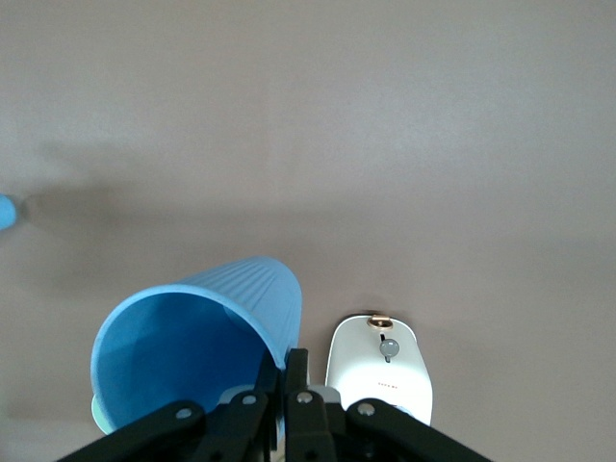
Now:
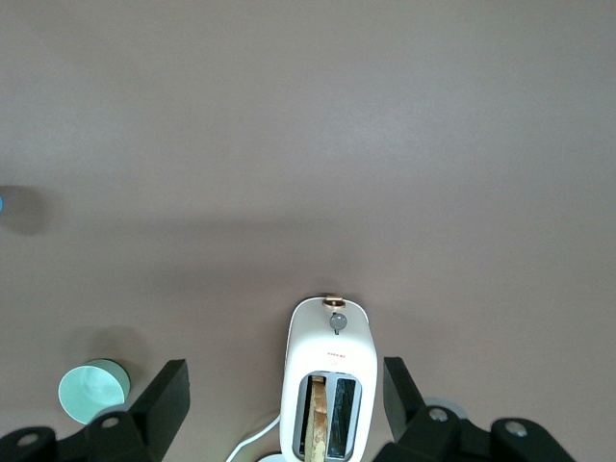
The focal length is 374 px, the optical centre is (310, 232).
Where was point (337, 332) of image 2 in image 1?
[388, 360]
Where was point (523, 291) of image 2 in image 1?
[594, 312]
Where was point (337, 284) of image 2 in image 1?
[383, 301]
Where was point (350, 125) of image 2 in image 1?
[400, 129]
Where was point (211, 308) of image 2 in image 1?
hidden
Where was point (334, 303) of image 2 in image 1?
[381, 323]
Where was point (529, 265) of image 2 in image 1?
[602, 283]
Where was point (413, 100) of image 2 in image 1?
[471, 100]
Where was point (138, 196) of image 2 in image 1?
[172, 206]
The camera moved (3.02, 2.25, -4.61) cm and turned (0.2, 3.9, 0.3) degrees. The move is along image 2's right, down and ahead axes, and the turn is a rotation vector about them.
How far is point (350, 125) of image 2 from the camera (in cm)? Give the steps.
Match in image 1: (400, 129)
Lens distortion: small
Without the rotation = (400, 129) rotated by (-0.2, -3.9, -0.3) degrees = (373, 131)
Shift in x = 373 − 350 = 23 px
Pixels from centre = 373 − 310 = 63 px
Depth = (focal length × move right − pixels from centre × move ahead) ÷ shift = (374 × 3.02 − 63 × (-4.61)) ÷ 23 = (1129.48 − (-290.43)) ÷ 23 = 1419.91 ÷ 23 = 61.7 cm
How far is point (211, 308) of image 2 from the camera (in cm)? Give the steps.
Match in image 1: hidden, so can't triangulate
Estimated depth ≈ 67.6 cm
